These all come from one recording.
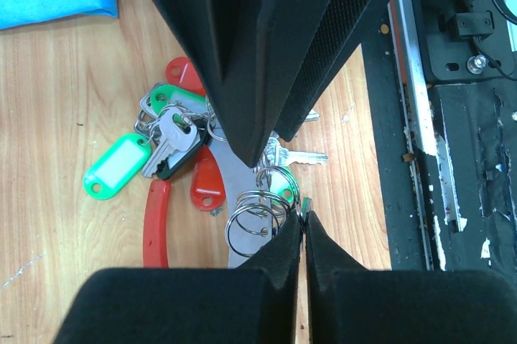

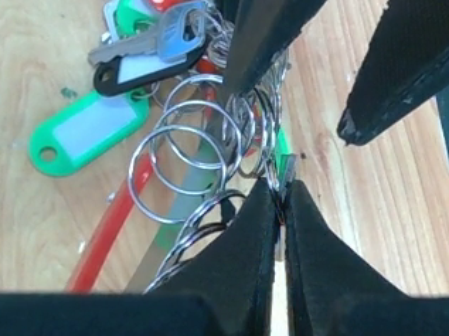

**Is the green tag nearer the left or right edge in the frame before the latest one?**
Left

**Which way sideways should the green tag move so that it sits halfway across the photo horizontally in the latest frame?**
Right

